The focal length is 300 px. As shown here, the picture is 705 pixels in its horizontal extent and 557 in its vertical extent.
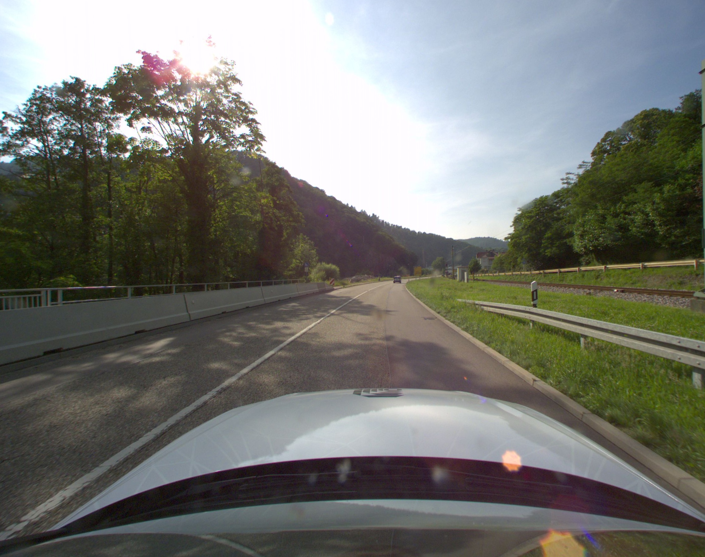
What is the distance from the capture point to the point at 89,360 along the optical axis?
6.10m

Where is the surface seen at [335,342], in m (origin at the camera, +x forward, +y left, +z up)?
(7.19, 0.38, -1.50)

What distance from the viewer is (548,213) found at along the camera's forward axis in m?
48.5

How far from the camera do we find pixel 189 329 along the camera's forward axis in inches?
372

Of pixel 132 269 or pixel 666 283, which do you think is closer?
pixel 666 283

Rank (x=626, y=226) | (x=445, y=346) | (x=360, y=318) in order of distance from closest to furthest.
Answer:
1. (x=445, y=346)
2. (x=360, y=318)
3. (x=626, y=226)

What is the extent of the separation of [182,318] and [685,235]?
32662mm

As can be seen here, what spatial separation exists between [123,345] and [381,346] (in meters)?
6.00

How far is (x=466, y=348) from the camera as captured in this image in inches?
240

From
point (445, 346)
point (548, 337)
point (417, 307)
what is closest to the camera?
point (548, 337)

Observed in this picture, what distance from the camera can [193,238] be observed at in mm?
21000

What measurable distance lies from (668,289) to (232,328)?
2113cm

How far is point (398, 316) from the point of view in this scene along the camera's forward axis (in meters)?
11.6

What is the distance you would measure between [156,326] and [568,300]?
570 inches

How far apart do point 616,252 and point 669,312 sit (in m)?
25.8

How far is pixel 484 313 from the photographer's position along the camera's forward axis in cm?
923

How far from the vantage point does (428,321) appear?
32.8 ft

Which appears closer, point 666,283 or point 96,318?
point 96,318

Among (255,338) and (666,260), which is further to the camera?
(666,260)

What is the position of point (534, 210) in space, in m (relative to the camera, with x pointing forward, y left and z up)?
(46.02, -29.43, 10.81)

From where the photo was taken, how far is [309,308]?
14835mm

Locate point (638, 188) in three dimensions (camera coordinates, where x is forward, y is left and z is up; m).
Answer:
(24.48, -25.32, 7.84)

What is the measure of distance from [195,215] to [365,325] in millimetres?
17184
